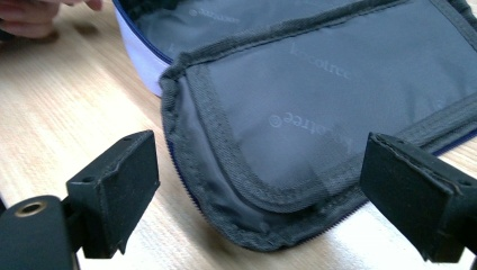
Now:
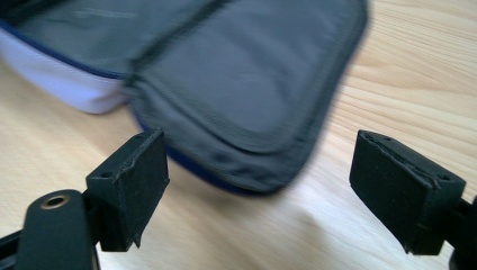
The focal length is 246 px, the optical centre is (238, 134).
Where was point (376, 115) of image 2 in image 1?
out of view
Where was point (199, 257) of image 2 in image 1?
out of view
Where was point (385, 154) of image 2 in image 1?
on the gripper
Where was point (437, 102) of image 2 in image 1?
out of view
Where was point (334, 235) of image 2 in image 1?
out of view
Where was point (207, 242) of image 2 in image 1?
out of view
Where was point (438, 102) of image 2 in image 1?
out of view
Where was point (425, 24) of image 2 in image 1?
out of view
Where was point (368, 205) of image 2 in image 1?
on the gripper
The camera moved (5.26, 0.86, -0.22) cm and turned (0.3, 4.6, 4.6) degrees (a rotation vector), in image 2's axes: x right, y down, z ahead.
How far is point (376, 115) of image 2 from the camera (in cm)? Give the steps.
Same point in image 1: out of view, so can't triangulate
Depth by eye ≈ 15.7 cm
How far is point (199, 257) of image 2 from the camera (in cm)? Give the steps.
Same point in image 1: out of view, so can't triangulate
Depth by eye ≈ 11.2 cm
